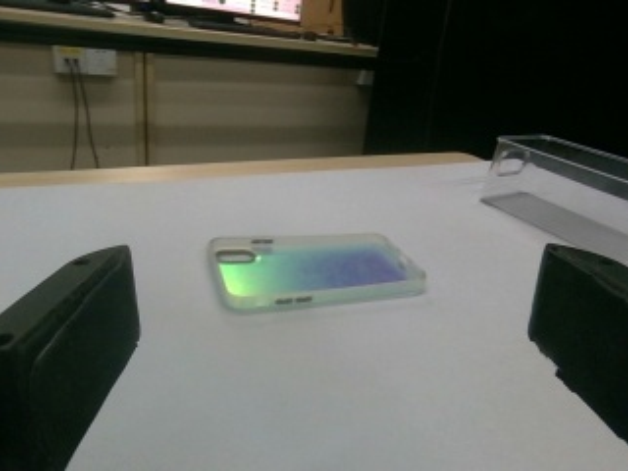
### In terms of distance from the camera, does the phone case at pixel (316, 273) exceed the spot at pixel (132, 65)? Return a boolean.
false

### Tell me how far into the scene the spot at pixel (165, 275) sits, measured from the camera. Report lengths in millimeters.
Around 276 mm.

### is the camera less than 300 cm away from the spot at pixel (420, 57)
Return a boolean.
true

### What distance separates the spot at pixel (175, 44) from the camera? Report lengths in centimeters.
Its depth is about 100.1 cm.

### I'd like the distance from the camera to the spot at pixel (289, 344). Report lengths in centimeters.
I'd say 24.0 cm.

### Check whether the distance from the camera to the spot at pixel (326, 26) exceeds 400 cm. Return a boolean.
false

